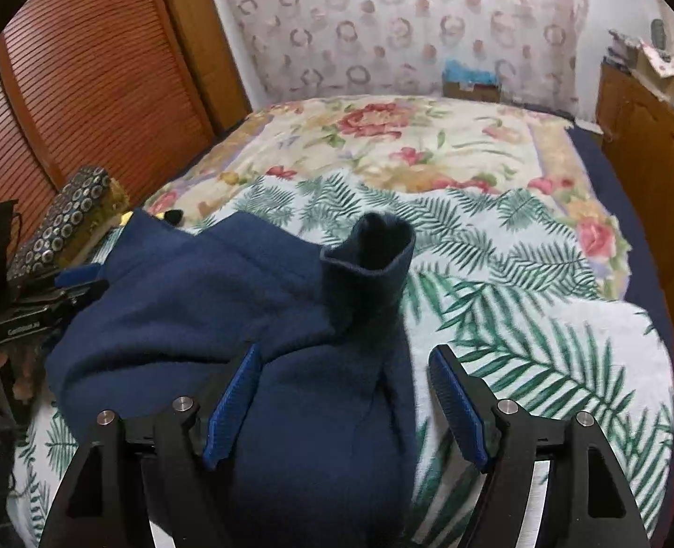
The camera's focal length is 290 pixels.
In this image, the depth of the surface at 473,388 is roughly 77 mm.
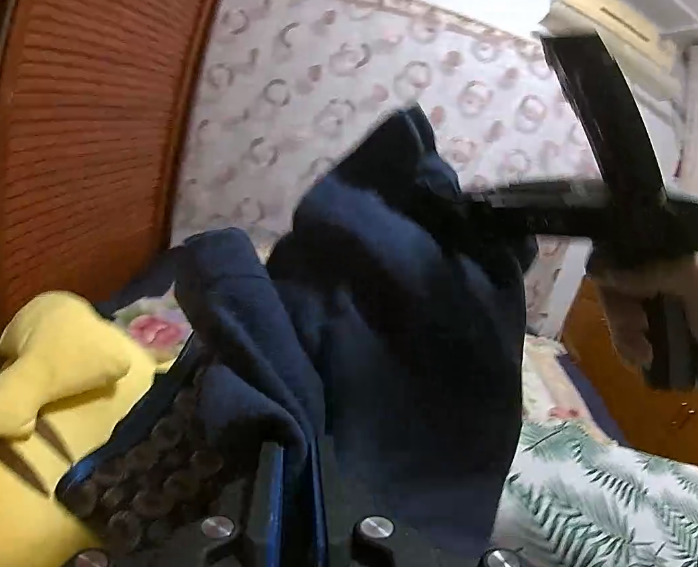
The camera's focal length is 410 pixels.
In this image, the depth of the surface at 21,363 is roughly 294 mm.
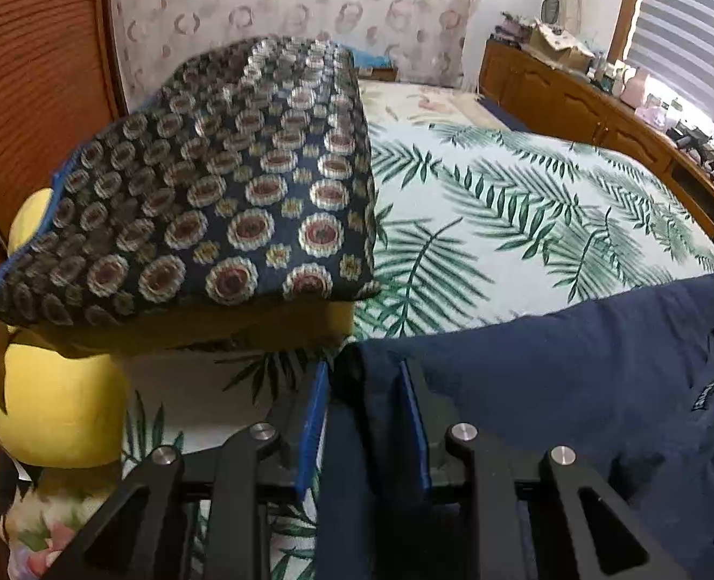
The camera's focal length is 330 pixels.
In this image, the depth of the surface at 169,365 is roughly 140 mm.
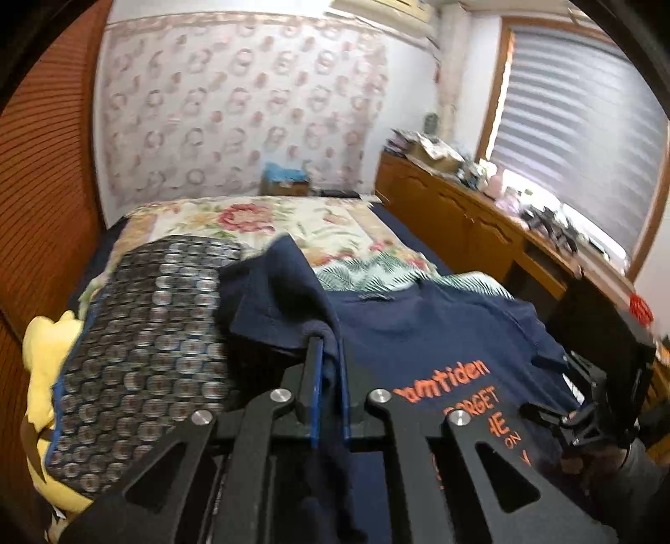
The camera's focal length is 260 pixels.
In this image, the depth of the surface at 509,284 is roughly 1270 mm.
